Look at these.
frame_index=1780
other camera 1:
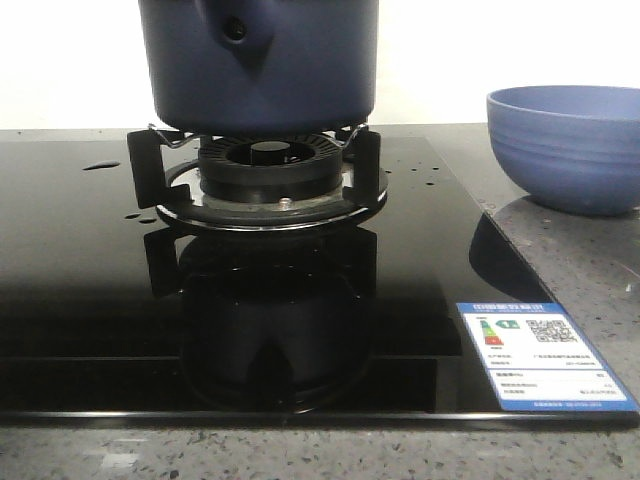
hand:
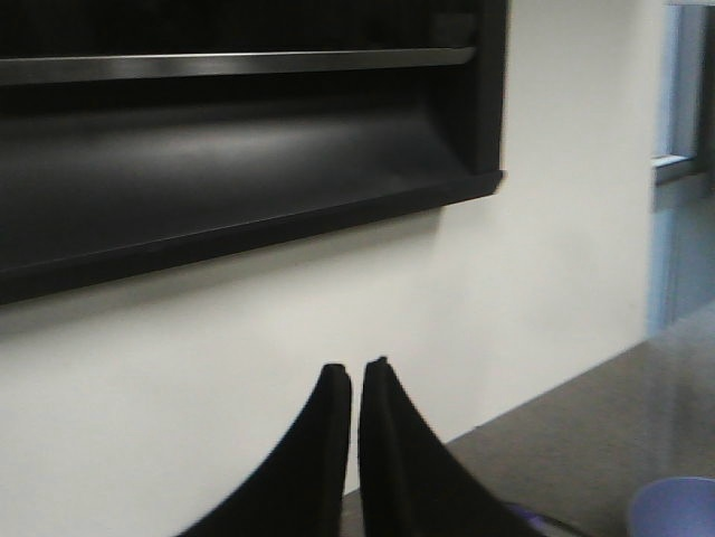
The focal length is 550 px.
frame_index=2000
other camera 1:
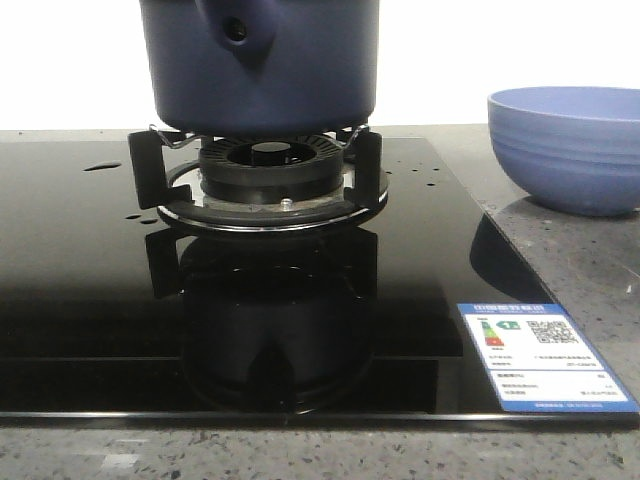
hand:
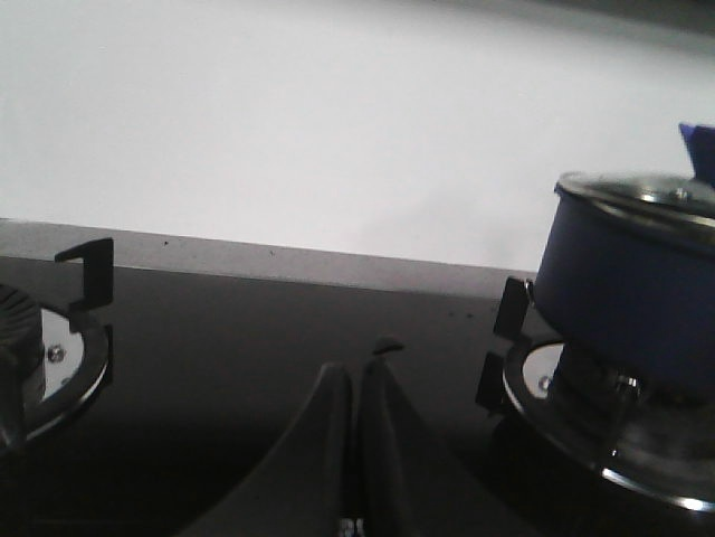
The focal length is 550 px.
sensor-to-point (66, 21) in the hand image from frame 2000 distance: 47.6 cm
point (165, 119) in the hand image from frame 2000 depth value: 51.7 cm
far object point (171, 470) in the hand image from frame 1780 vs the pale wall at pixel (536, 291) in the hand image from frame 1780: the pale wall at pixel (536, 291) in the hand image from frame 1780
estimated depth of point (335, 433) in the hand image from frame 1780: 8.2 cm
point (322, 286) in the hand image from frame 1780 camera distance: 50.6 cm
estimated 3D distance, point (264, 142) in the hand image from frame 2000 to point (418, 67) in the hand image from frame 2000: 16.6 cm
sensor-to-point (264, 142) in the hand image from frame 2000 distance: 53.9 cm
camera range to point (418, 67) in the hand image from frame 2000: 53.4 cm
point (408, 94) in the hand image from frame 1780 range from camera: 48.9 cm
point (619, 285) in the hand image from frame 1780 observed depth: 78.4 cm
